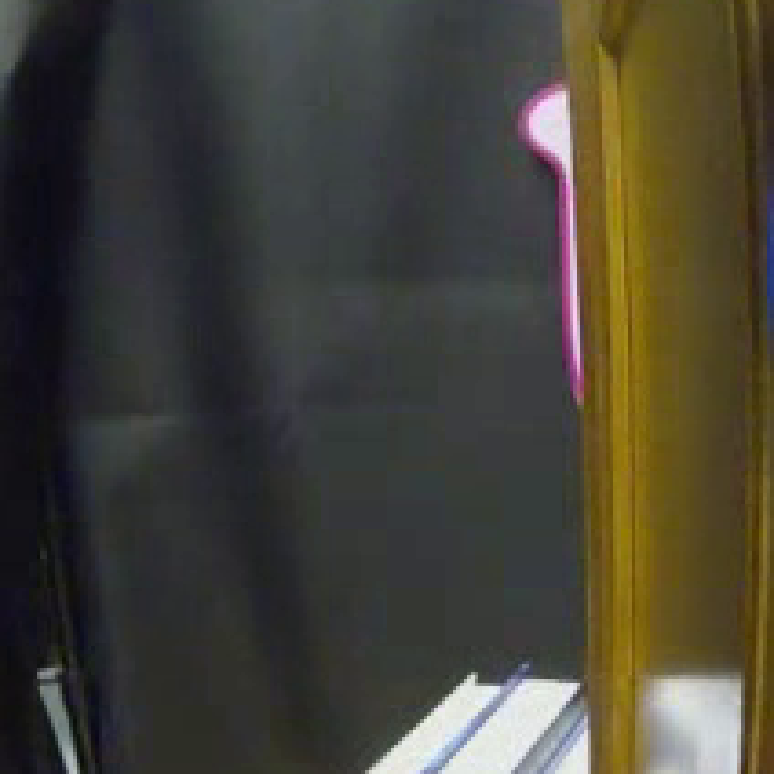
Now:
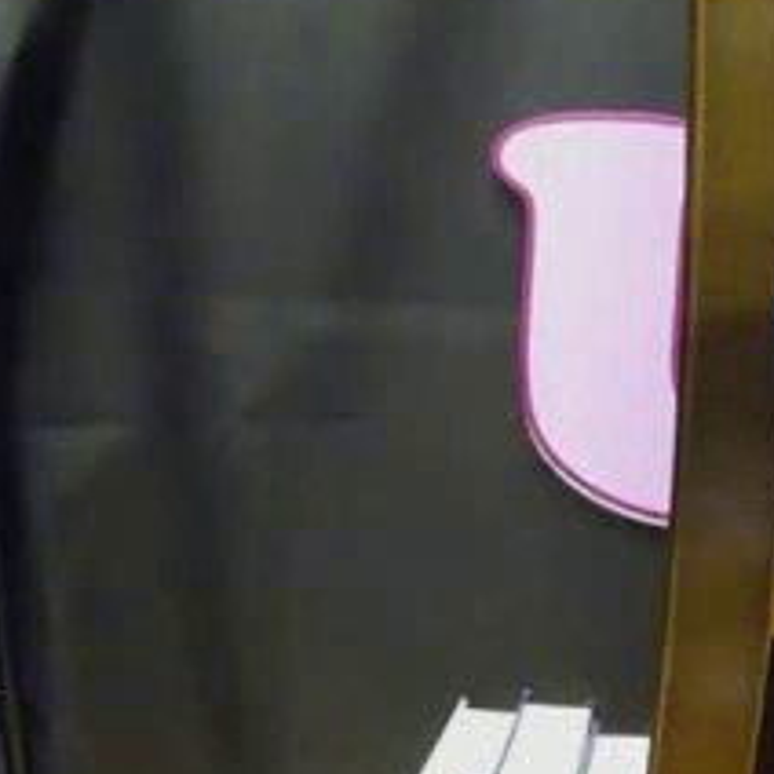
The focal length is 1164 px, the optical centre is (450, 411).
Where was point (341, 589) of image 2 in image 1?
[402, 568]
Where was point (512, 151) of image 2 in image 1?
[538, 121]
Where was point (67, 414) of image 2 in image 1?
[115, 405]
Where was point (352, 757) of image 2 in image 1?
hidden
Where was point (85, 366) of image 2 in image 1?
[130, 359]
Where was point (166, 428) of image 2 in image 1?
[216, 415]
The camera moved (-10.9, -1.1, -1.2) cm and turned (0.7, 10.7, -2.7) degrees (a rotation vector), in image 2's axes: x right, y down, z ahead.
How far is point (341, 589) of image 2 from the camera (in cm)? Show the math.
In image 1: (402, 568)
Lens distortion: too large to triangulate
Depth ≈ 77.1 cm
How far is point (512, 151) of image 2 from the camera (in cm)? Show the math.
In image 1: (538, 121)
Lens distortion: too large to triangulate
Depth ≈ 72.5 cm
